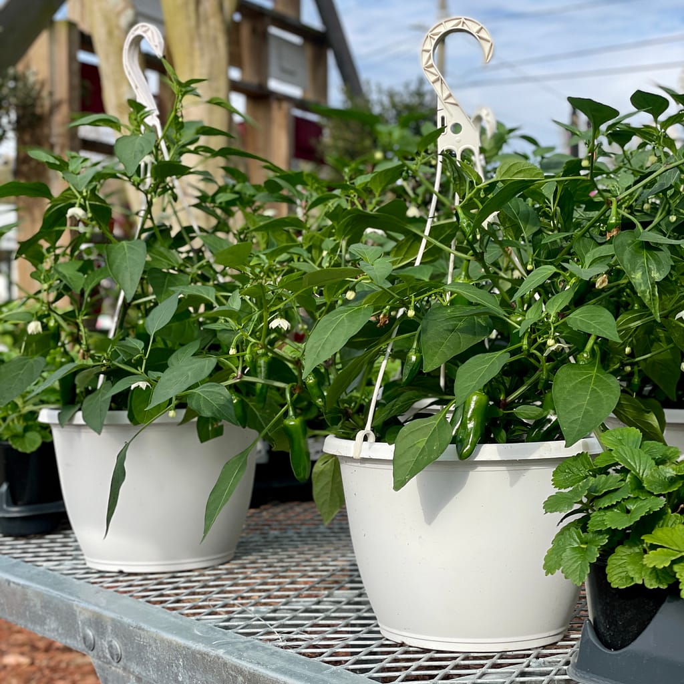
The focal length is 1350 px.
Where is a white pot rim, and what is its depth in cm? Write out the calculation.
Position in the image: (477, 455)
Opposite edges: (323, 450), (600, 450)
Span in the image = 600 - 323 = 277 px
True span ≈ 25.4 cm
Depth = focal length * true span / span in the image = 1350 * 25.4 / 277 = 123.8 cm
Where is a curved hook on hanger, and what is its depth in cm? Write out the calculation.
Position in the image: (445, 98)
Opposite edges: (452, 18), (457, 157)
Span in the image = sqrt((457 - 452)^2 + (157 - 18)^2) = 139 px
True span ≈ 14.4 cm
Depth = focal length * true span / span in the image = 1350 * 14.4 / 139 = 139.9 cm
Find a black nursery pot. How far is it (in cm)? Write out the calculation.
Position in the image: (620, 608)
Opposite edges: (586, 580), (645, 628)
Span in the image = sqrt((645 - 586)^2 + (628 - 580)^2) = 76 px
True span ≈ 6.3 cm
Depth = focal length * true span / span in the image = 1350 * 6.3 / 76 = 111.9 cm
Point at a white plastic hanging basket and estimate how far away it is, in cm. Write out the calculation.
Position in the image: (460, 545)
Opposite edges: (324, 449), (571, 615)
Span in the image = sqrt((571 - 324)^2 + (615 - 449)^2) = 298 px
True span ≈ 27.9 cm
Depth = focal length * true span / span in the image = 1350 * 27.9 / 298 = 126.4 cm
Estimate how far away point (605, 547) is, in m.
1.131
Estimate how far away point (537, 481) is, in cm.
125.8
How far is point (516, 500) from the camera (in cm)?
125.6
